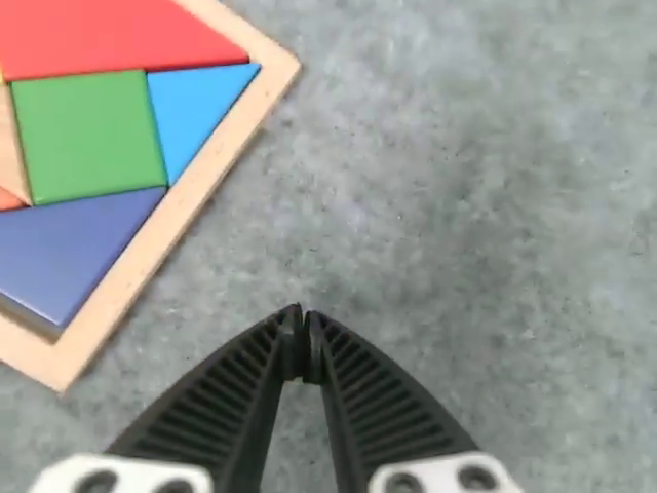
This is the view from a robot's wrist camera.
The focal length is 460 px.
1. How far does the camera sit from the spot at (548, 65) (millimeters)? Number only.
179
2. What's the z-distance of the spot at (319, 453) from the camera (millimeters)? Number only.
142
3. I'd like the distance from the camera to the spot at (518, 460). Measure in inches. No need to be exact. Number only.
6
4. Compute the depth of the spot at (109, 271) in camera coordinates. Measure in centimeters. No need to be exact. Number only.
13
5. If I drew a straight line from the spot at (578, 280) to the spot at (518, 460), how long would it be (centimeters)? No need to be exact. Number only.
7
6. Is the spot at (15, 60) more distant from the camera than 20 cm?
no
